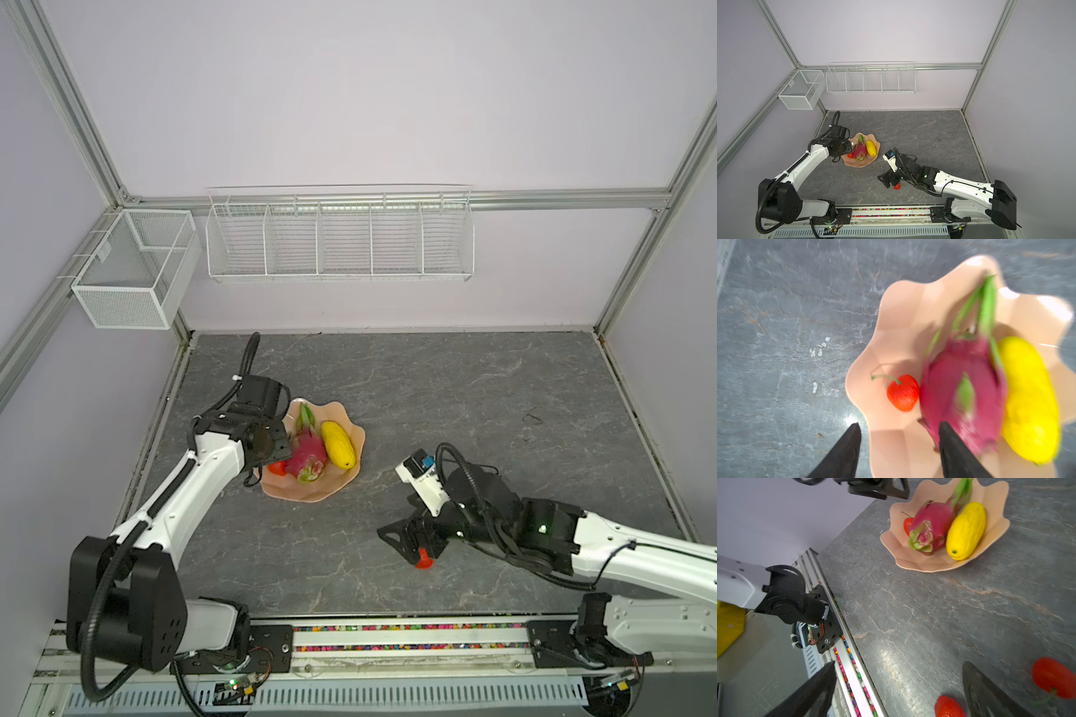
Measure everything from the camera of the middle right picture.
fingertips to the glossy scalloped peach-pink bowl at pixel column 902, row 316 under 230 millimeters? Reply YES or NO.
YES

